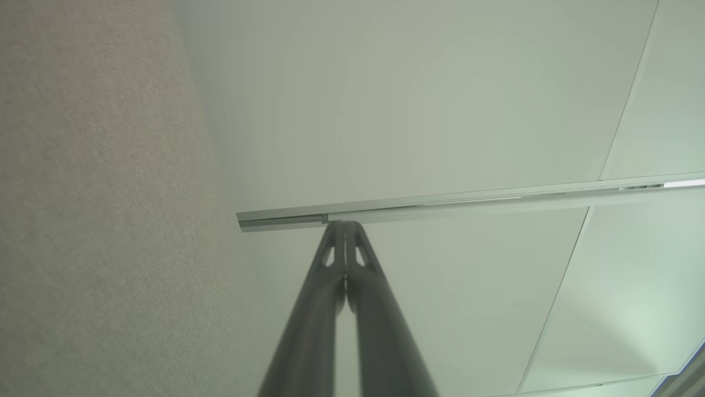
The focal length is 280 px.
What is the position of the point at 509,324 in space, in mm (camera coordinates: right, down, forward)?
(590, 472, 1048)

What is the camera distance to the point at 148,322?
0.673 ft

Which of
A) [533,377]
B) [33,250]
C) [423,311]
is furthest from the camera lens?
[533,377]

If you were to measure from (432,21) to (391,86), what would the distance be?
147 mm

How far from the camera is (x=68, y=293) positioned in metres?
0.148

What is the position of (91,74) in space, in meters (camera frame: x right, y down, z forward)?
(-0.176, -0.084, 0.184)

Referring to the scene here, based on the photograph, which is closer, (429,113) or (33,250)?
(33,250)

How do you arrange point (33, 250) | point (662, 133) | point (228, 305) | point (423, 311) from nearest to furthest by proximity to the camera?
point (33, 250) < point (228, 305) < point (662, 133) < point (423, 311)

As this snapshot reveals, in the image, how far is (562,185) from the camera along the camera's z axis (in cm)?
77.6

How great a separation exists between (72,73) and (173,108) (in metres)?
0.118

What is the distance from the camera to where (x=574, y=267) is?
0.929 metres

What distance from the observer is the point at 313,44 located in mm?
589

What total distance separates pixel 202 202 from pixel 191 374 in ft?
0.572

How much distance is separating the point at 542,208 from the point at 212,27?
0.935m

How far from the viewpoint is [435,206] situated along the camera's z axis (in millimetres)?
791

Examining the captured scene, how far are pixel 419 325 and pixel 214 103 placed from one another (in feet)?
3.103

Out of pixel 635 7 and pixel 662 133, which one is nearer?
pixel 635 7

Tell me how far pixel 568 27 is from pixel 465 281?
0.723 meters

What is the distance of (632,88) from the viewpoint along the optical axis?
2.140 ft

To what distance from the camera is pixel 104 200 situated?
0.181 meters

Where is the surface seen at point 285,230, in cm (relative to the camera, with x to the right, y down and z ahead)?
(-18.9, 9.0, 80.1)

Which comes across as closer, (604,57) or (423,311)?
(604,57)

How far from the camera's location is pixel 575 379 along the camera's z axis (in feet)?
3.941
